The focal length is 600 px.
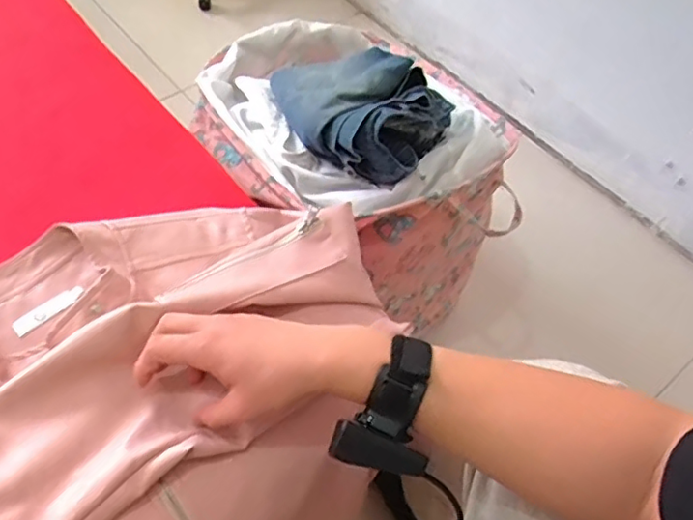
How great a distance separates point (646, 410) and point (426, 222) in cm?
43.8

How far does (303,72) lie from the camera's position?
89.2cm

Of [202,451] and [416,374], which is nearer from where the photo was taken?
[416,374]

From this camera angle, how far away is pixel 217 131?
2.992 ft

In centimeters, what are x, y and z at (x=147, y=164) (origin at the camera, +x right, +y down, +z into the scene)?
(-23.6, -11.3, 69.6)

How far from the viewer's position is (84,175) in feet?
2.163

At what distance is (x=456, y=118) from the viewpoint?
3.040 feet

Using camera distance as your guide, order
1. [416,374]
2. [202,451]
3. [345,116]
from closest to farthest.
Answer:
[416,374] < [202,451] < [345,116]

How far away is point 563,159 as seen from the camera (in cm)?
149.0

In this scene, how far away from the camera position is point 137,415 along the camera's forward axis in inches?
19.47

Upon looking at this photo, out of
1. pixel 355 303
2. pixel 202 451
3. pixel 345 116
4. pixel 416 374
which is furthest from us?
pixel 345 116

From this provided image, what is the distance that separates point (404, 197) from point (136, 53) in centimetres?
102.4

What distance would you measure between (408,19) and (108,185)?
1144 millimetres

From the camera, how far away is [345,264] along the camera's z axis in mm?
576

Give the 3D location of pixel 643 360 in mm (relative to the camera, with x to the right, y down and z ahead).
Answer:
(683, 231, 1427)

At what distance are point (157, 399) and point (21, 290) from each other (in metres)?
0.186

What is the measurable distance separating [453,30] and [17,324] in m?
1.295

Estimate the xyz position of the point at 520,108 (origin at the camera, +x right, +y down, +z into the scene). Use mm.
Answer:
(439, -384, 1548)

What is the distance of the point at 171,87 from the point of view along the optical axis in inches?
57.37

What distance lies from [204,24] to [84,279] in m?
1.101

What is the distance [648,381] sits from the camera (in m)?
1.428

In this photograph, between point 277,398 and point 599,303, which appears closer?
point 277,398

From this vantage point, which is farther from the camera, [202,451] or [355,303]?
[355,303]
